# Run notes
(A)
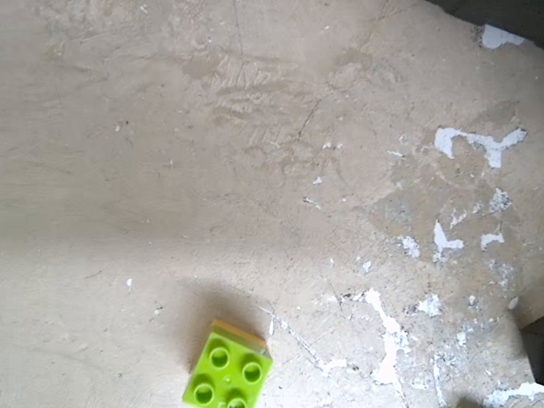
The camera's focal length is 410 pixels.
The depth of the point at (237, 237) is 22.7 centimeters.
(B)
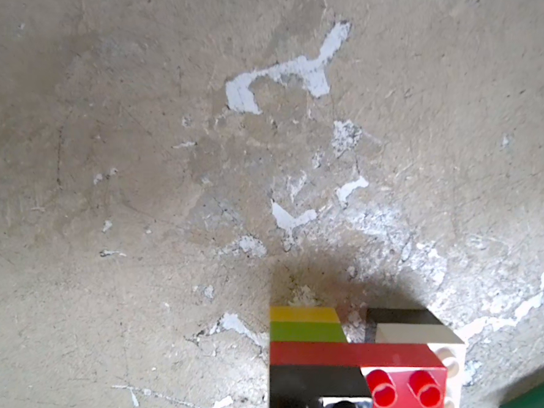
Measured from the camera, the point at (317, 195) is 19.0 centimeters away.
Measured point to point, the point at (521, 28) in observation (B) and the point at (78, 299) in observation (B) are 23.2 centimeters apart.
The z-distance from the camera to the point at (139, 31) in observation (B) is 18.4 centimeters.
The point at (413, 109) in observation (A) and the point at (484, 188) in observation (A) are 6.3 centimeters apart.
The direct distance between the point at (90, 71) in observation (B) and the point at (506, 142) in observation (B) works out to 18.8 centimeters.
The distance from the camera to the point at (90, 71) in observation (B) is 18.5 centimeters.
